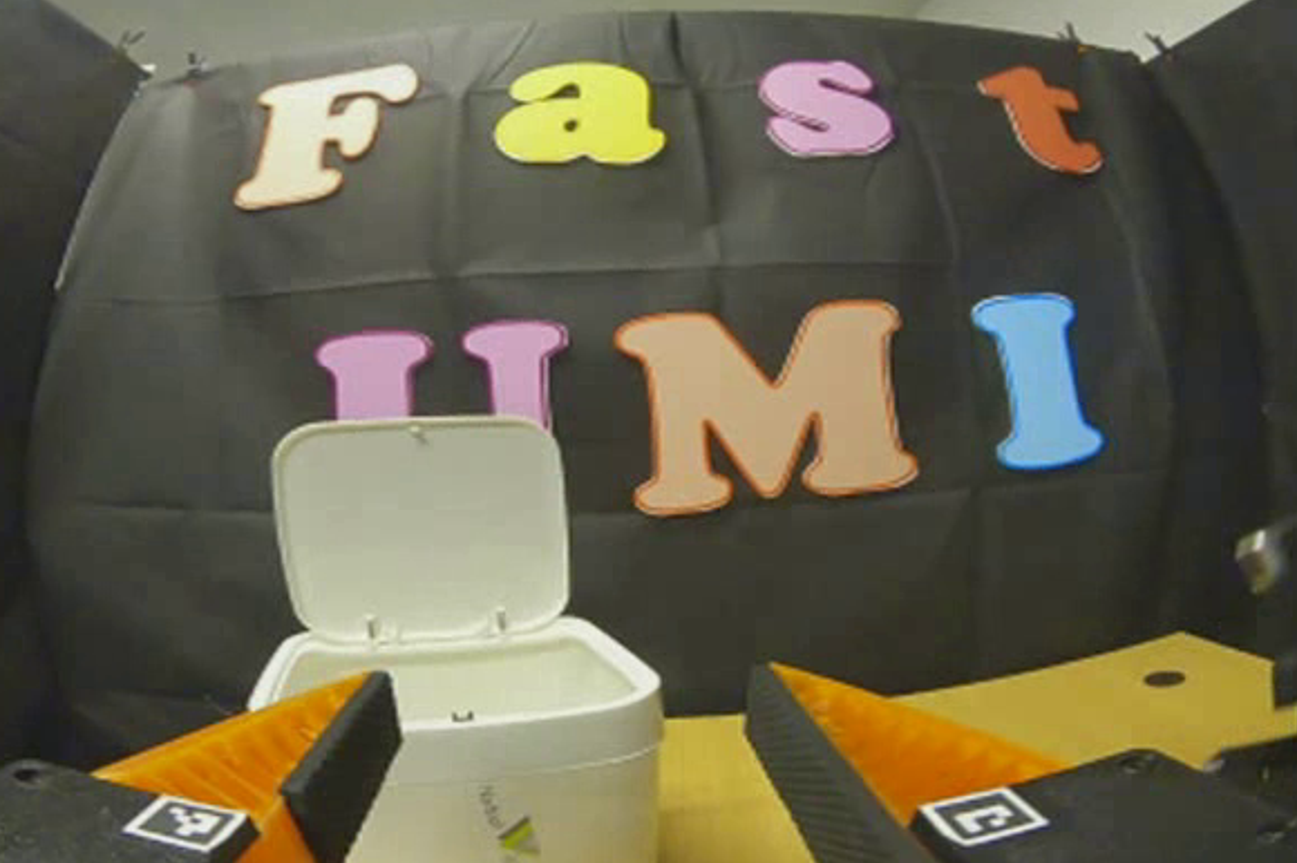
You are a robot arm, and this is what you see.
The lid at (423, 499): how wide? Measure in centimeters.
19.4 centimeters
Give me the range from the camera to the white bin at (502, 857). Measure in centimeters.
31.6 centimeters
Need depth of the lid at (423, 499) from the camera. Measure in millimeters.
448 millimeters
